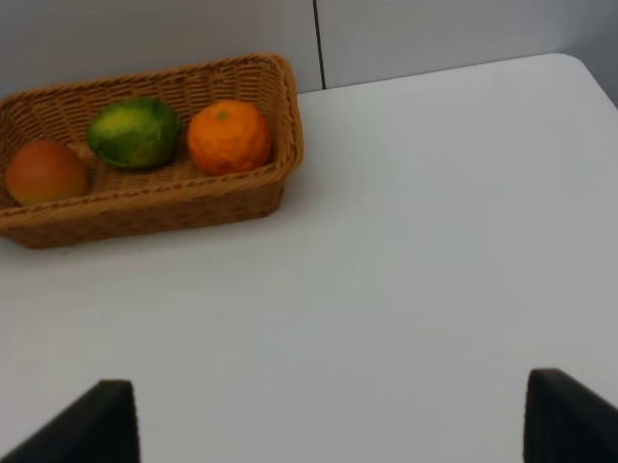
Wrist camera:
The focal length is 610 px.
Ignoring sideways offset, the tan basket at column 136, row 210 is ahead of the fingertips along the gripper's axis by 388 millimeters.
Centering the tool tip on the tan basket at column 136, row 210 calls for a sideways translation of 146 millimeters to the left.
